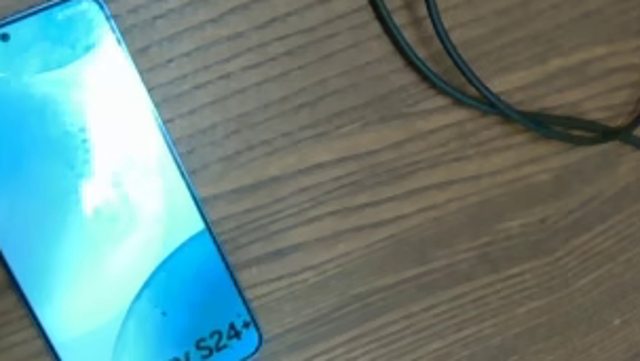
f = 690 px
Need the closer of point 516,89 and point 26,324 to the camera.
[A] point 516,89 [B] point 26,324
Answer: B
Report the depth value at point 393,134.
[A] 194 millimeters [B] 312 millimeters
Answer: B
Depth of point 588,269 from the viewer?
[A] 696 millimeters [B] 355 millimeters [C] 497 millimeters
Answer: B
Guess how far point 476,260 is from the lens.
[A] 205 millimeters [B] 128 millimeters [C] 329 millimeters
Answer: C
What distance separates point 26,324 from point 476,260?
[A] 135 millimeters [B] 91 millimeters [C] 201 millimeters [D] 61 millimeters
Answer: C
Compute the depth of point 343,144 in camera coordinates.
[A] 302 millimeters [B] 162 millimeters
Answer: A
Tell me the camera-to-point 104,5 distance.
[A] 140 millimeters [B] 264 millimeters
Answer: B
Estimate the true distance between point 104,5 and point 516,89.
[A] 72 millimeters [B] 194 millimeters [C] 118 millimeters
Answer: B
